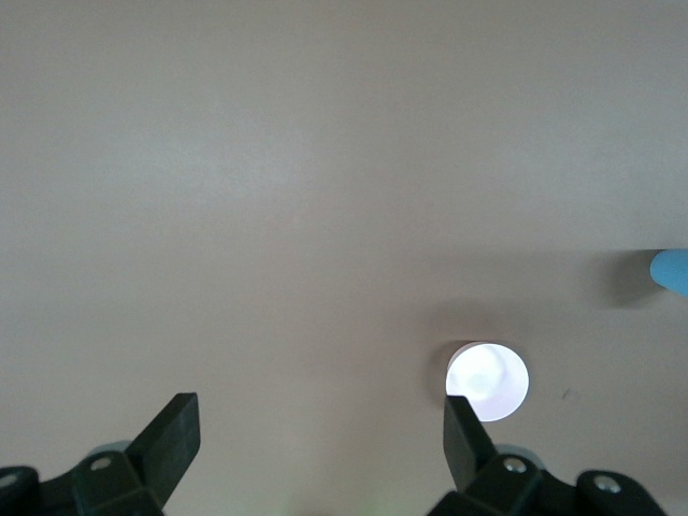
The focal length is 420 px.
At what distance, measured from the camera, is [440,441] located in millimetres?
656

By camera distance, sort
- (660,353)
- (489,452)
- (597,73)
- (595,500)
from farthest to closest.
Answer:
(660,353) > (597,73) > (489,452) > (595,500)

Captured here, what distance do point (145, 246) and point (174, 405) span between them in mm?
550

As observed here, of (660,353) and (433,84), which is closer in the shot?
(433,84)

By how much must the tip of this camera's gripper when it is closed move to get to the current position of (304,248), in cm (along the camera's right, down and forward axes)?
(-5.3, -8.3, 45.3)

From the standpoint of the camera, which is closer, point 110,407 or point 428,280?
point 428,280

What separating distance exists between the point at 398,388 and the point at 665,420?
16.47 inches

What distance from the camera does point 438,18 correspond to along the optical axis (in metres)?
0.566

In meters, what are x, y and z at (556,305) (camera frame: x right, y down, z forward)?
(0.313, 0.065, 0.620)

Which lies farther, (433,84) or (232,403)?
(232,403)

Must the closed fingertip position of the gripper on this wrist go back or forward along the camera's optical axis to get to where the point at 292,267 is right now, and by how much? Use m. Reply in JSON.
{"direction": "forward", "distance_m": 0.458}

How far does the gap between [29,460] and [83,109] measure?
22.50 inches

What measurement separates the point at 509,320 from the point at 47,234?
2.325 feet

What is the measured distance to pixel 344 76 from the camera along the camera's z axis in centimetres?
58.1

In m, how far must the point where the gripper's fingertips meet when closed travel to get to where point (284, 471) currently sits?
0.584

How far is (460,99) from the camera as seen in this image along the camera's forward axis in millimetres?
581

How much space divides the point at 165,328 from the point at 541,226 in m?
0.586

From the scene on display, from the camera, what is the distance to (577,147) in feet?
1.924

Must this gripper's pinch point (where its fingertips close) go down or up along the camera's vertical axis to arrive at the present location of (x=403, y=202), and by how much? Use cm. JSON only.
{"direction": "up", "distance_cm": 14.9}

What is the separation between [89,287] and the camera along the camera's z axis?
0.635 meters

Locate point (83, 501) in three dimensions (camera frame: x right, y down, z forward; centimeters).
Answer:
(-5.9, 5.3, 9.2)

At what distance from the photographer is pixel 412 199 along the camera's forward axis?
60.3 centimetres

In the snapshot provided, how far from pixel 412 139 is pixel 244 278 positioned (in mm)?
319

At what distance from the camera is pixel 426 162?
59.5 cm

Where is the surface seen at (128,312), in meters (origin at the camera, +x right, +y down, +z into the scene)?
(-0.338, 0.077, 0.639)

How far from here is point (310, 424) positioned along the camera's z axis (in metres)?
0.658

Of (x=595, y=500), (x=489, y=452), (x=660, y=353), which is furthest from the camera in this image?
(x=660, y=353)
